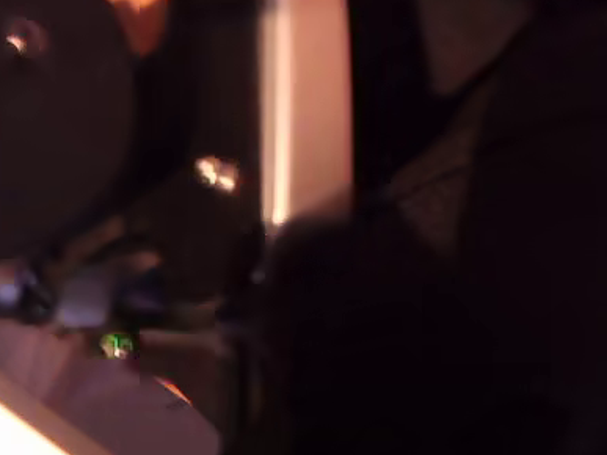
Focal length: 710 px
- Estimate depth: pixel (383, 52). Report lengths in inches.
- The depth is 10.3 in.
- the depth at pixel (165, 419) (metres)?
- Maybe 0.383 m.
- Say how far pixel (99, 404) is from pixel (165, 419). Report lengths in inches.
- Looks like 1.8 in.
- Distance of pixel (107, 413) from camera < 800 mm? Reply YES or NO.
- YES.
